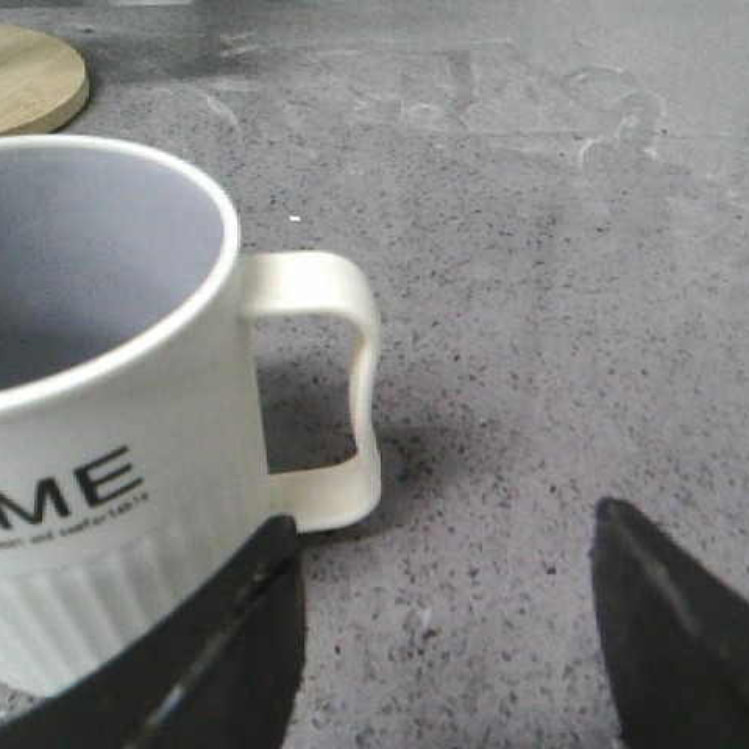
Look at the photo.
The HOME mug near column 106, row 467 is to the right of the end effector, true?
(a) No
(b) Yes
a
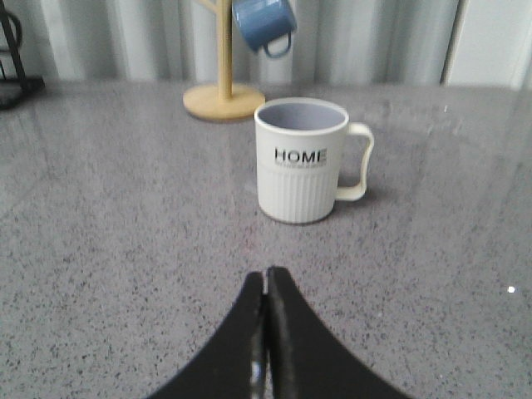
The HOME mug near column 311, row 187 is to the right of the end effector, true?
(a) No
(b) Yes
b
